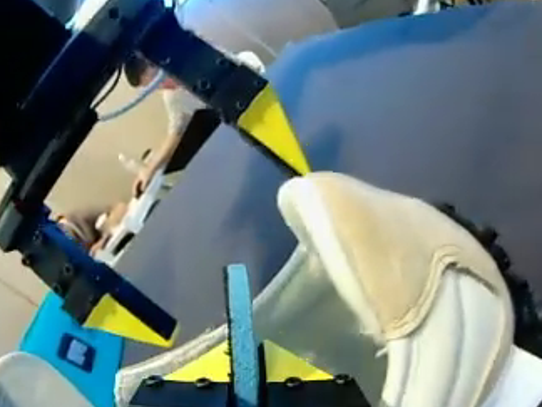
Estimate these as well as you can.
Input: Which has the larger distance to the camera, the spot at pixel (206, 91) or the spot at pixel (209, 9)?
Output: the spot at pixel (209, 9)
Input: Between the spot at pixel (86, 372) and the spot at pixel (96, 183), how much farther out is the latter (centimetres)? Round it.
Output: approx. 175 centimeters
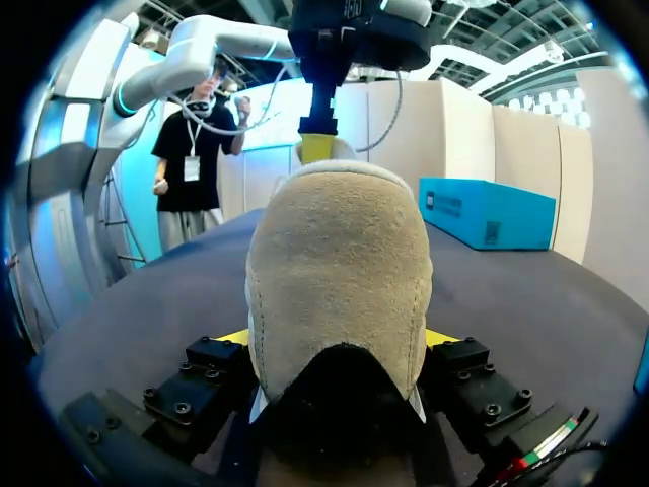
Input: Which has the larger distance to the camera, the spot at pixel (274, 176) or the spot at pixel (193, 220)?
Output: the spot at pixel (274, 176)
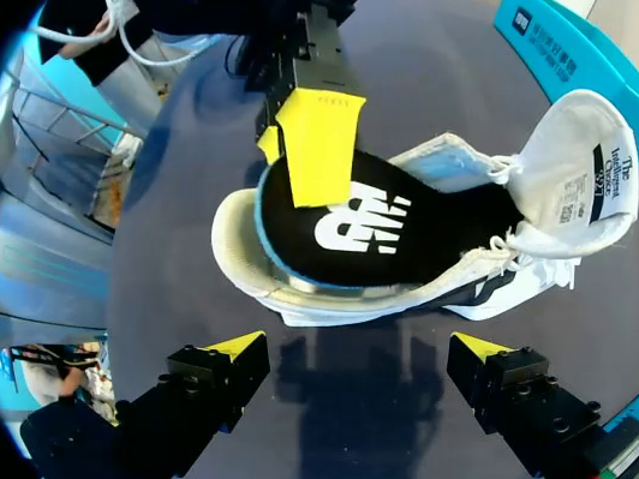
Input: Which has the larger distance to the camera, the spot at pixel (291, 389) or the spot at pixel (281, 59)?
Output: the spot at pixel (291, 389)
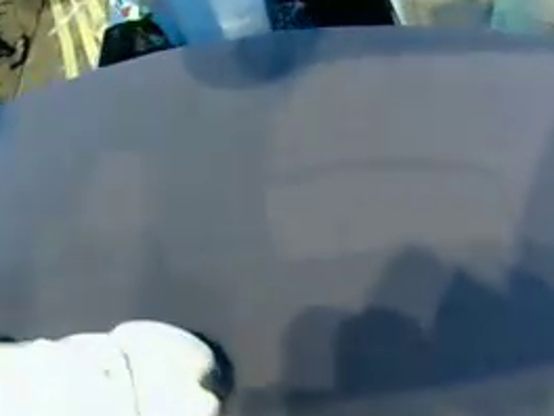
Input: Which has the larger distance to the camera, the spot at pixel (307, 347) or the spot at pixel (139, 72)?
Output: the spot at pixel (139, 72)
